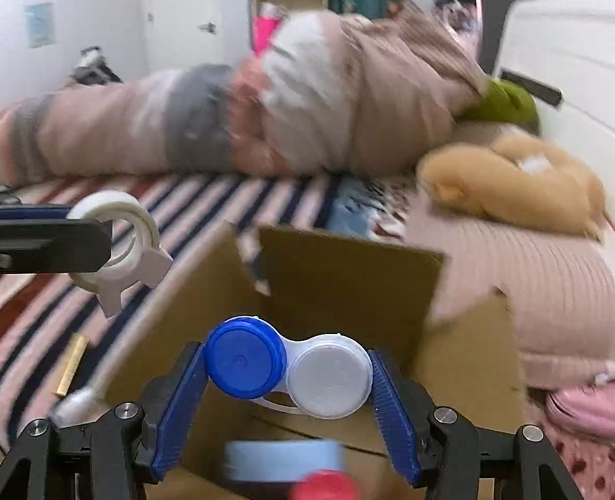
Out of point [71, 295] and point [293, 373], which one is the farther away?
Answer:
point [71, 295]
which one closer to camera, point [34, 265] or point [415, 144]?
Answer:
point [34, 265]
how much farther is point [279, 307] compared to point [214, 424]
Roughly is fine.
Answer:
0.05 metres
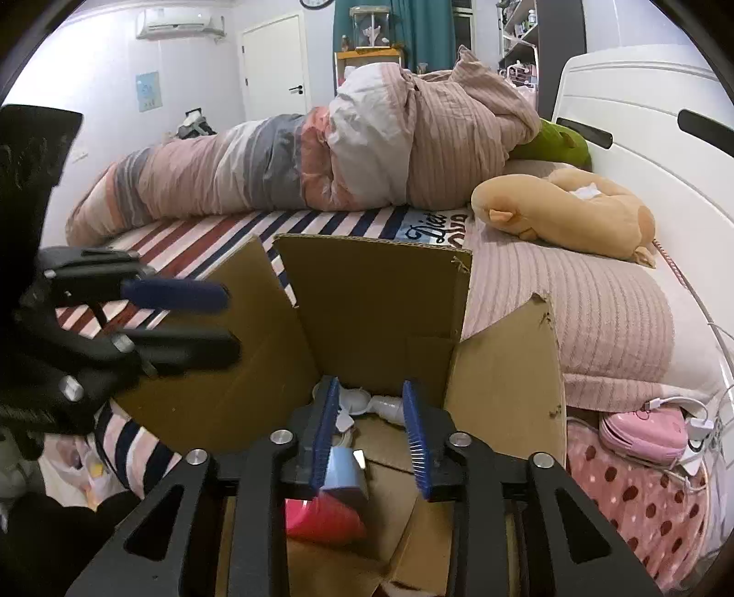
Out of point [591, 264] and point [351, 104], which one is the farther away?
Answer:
point [351, 104]
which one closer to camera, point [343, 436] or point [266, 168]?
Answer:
point [343, 436]
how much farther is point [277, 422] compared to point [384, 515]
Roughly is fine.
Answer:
0.04 metres
